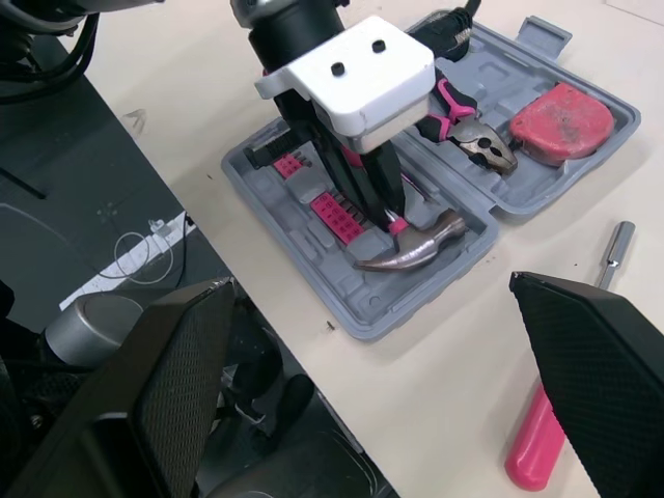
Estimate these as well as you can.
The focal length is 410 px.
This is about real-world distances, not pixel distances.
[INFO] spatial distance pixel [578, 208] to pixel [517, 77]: 122 mm
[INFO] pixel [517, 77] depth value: 327 mm
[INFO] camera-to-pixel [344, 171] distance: 255 mm
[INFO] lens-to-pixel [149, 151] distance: 393 mm
